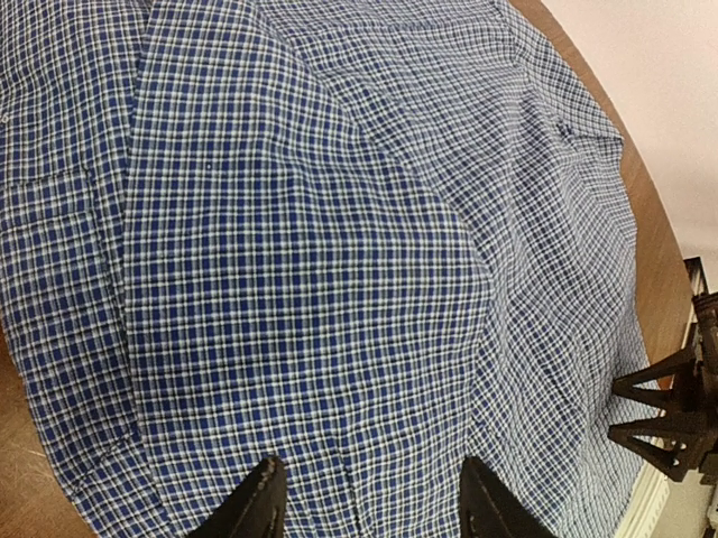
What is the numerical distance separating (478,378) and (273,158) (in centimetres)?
15.2

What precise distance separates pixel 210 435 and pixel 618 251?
0.329 m

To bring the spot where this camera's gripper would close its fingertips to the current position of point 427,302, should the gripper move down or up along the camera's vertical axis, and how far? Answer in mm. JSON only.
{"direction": "up", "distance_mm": 43}

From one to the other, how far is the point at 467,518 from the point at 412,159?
177 millimetres

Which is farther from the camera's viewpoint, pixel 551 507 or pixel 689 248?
pixel 689 248

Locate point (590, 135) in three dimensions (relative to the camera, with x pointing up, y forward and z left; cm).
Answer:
(14.1, 30.5, -21.6)

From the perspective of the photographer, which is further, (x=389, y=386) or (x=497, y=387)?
(x=497, y=387)

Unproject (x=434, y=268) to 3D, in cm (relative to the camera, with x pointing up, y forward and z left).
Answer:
(0.6, 17.6, -3.1)

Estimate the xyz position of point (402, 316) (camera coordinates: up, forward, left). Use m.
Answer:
(-0.016, 0.169, -0.015)

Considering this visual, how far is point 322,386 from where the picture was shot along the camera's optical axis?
0.151 metres

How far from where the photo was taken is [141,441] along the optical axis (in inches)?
4.77

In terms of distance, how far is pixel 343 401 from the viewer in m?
0.155

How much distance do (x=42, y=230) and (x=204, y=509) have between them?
5.13 inches

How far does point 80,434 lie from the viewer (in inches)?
4.31

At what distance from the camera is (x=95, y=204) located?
0.123 meters

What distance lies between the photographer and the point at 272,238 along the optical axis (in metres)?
0.150

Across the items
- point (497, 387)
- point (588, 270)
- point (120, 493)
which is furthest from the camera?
point (588, 270)

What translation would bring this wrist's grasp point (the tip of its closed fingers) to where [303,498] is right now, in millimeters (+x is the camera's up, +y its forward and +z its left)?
(-40, 48, 29)

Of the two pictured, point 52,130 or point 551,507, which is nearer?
point 52,130

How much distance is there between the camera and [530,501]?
0.208 m

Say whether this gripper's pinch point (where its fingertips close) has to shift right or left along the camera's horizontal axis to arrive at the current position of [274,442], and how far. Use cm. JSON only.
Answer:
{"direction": "left", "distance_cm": 3.9}

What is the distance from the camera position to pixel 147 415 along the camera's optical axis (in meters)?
0.123

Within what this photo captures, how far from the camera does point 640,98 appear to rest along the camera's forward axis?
37.4 cm

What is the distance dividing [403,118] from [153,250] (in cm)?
15.4

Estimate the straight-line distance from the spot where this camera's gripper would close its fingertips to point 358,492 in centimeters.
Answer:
7.2

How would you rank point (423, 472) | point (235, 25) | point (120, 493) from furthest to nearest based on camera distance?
1. point (423, 472)
2. point (235, 25)
3. point (120, 493)

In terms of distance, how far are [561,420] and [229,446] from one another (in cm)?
21.4
